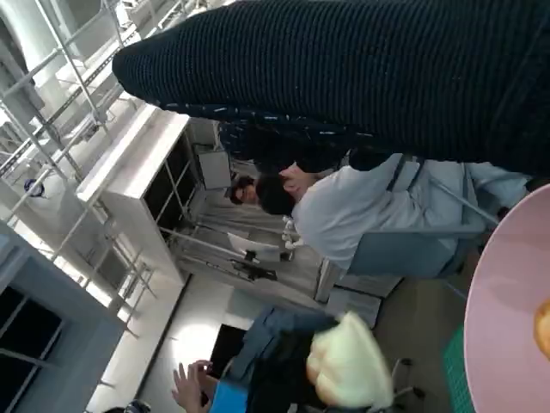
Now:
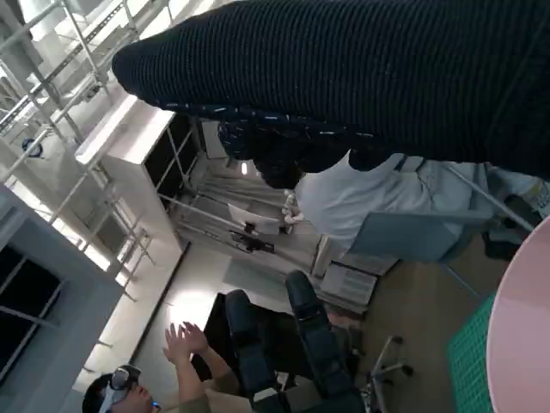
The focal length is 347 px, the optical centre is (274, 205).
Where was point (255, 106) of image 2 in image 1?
on the gripper
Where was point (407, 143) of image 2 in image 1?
on the gripper
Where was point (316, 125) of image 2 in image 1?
on the gripper
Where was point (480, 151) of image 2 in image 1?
on the gripper
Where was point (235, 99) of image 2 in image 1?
on the gripper
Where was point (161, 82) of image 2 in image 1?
on the gripper
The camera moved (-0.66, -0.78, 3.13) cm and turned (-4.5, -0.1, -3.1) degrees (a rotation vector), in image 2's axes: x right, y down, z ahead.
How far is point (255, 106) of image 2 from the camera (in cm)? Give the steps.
In image 1: it moves with the camera, so can't triangulate
Depth ≈ 7.7 cm
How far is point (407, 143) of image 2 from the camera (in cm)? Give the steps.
In image 1: it moves with the camera, so can't triangulate
Depth ≈ 7.1 cm
